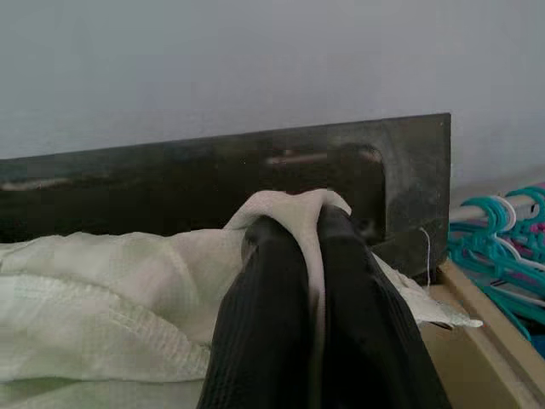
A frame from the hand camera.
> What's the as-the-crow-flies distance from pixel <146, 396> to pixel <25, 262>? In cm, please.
5.0 centimetres or so.
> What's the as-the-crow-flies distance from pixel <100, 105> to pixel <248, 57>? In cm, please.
16.6 centimetres or so.
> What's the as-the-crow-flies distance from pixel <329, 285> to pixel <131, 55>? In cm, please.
36.9 centimetres or so.
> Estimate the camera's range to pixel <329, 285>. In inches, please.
Estimated at 2.4 inches.
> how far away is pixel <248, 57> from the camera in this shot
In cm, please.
That's 38.9 centimetres.
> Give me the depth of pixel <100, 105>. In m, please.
Looks like 0.362 metres.
